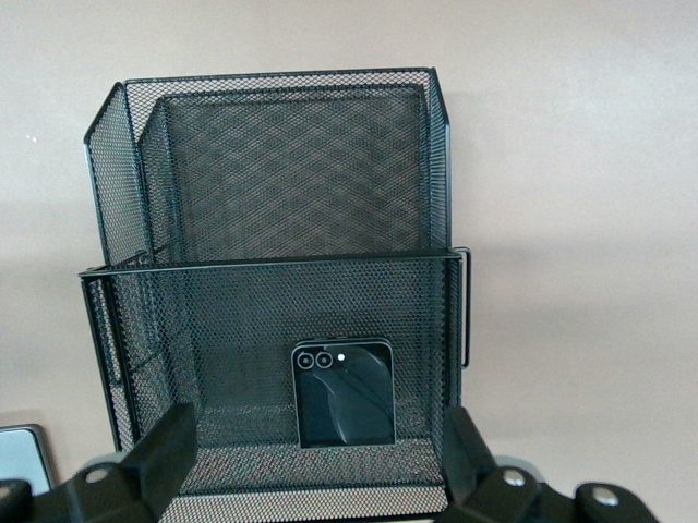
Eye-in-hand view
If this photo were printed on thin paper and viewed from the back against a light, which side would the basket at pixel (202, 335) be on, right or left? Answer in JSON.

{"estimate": "right"}

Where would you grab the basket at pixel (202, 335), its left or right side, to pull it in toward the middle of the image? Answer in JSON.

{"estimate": "right"}

